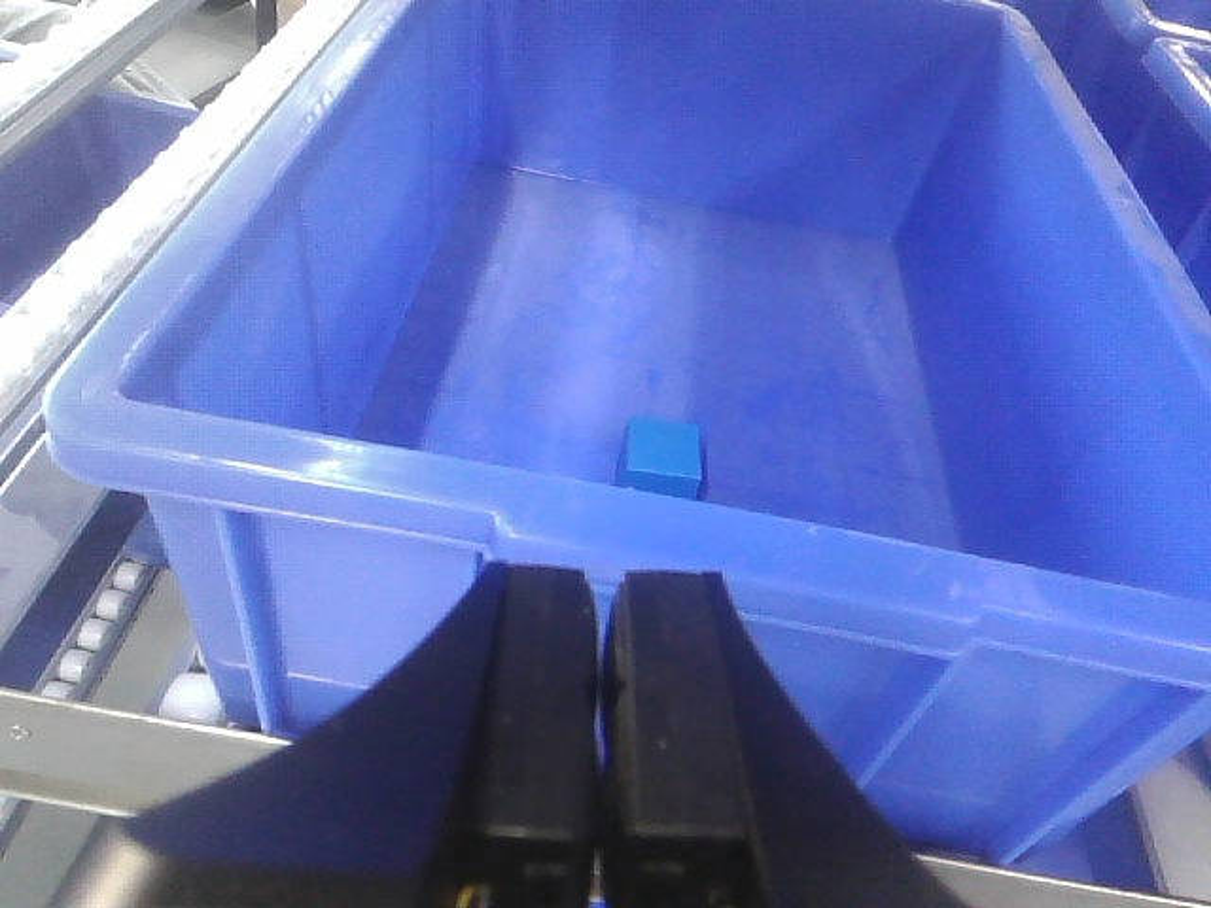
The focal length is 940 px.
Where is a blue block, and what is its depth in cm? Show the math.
Pixel: (663, 454)
Edge pixels: (625, 449), (700, 463)
Apparent size = sqrt((700 - 625)^2 + (463 - 449)^2) = 76 px
True size: about 3.5 cm
Depth = focal length * true size / apparent size = 940 * 3.5 / 76 = 43.3 cm
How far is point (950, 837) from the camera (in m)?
0.33
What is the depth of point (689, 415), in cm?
51.1
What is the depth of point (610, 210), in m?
0.65
